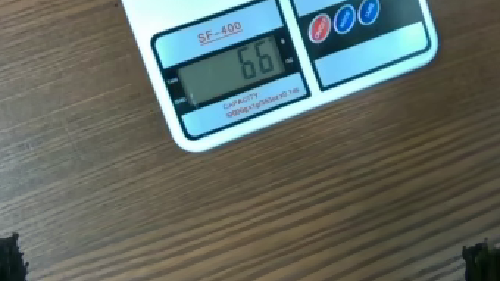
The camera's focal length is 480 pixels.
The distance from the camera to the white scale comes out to 24.3cm.
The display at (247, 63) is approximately 2.0cm in width.
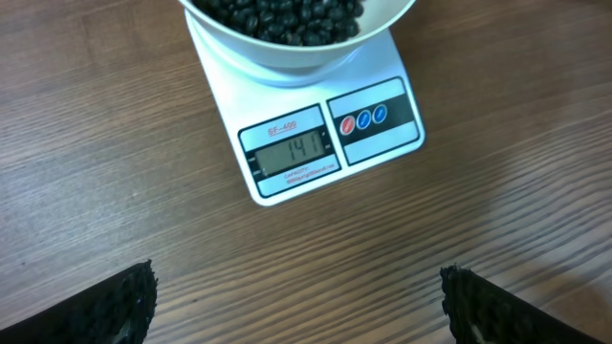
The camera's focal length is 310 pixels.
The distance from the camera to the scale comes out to 24.3cm.
